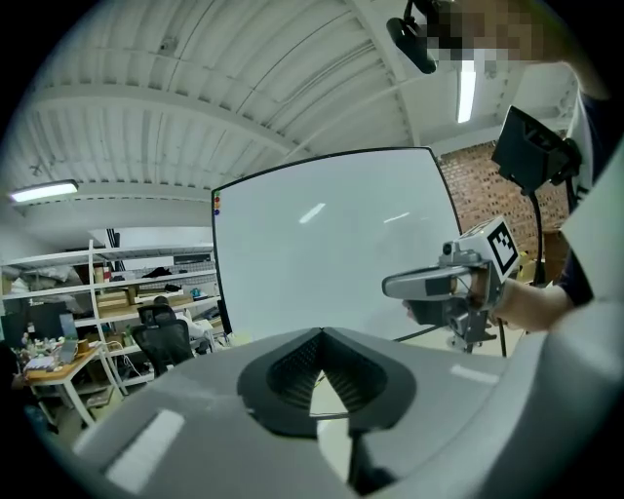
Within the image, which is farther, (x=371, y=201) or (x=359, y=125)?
(x=359, y=125)

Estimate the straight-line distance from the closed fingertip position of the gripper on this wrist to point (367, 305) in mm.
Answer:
521

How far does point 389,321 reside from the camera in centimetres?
54.9

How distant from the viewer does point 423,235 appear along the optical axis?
1.813ft

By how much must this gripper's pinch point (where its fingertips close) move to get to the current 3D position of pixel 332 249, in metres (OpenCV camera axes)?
(0.058, -0.071, 0.475)

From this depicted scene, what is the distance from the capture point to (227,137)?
1292 mm

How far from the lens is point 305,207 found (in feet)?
1.966

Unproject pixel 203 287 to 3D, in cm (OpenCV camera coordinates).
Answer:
(-227.6, 67.9, 251.5)

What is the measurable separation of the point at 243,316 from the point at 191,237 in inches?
176.27

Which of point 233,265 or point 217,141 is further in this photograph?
point 217,141

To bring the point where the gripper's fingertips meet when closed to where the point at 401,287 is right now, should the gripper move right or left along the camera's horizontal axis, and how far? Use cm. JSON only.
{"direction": "right", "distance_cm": 10.3}

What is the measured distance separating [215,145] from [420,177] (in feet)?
6.840

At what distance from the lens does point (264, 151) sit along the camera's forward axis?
1.681 metres

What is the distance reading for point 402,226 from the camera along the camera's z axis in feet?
1.847

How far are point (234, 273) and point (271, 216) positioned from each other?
0.304 meters

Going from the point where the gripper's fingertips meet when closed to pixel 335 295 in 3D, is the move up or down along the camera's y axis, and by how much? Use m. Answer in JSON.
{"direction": "down", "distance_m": 0.117}

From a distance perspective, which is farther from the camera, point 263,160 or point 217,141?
point 263,160

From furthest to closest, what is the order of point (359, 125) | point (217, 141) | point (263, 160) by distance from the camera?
1. point (263, 160)
2. point (359, 125)
3. point (217, 141)

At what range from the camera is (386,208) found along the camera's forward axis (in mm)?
571

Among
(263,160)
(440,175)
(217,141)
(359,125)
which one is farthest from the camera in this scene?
(263,160)

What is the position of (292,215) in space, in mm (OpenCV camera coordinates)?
(-98, -157, 602)

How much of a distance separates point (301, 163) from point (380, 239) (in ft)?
1.585

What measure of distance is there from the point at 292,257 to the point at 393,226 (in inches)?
17.12

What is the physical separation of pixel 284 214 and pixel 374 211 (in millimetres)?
379

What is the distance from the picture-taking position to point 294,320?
586mm

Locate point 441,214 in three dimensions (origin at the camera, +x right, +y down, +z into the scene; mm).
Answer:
(573, -178, 549)

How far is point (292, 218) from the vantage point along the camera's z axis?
0.602m
